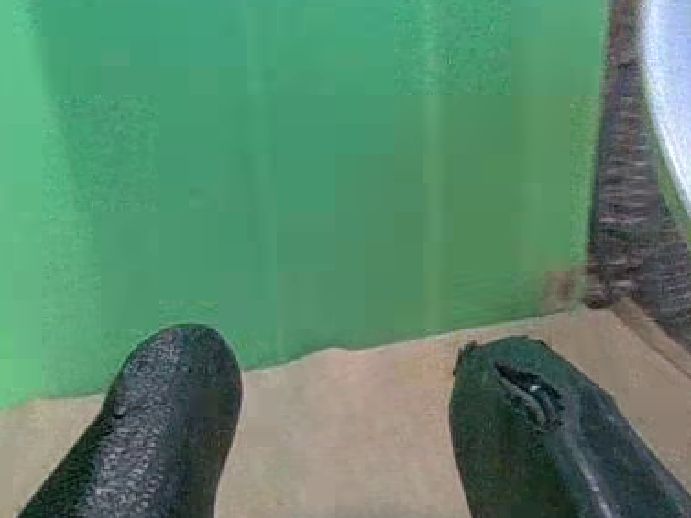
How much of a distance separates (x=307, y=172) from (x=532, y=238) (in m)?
0.128

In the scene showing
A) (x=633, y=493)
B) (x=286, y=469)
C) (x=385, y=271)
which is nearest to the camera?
(x=633, y=493)

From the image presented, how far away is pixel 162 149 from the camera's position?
0.340m

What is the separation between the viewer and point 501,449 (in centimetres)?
8.2

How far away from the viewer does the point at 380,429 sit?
1.112ft

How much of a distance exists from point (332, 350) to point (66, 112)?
179mm

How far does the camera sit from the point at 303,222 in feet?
1.212

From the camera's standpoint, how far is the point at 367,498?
0.293 meters

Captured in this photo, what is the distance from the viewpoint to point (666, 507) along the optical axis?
2.55 inches

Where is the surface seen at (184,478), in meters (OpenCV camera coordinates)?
(-0.015, 0.020, 0.066)

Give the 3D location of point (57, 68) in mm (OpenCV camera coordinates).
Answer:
(-124, -82, 317)

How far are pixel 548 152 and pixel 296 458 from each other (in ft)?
0.648

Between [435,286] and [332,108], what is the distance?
0.111 m

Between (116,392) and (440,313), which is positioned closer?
(116,392)

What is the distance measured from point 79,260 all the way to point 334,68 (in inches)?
5.91

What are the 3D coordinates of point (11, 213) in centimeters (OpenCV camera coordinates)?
(-15.4, -2.1, 33.4)

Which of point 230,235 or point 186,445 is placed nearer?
point 186,445

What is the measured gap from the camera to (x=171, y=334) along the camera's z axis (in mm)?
92

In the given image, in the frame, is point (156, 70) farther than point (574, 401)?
Yes

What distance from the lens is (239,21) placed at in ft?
1.076

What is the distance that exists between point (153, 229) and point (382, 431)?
0.469ft

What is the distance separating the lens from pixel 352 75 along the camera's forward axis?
349 mm

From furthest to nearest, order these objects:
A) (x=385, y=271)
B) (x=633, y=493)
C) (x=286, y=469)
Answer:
1. (x=385, y=271)
2. (x=286, y=469)
3. (x=633, y=493)
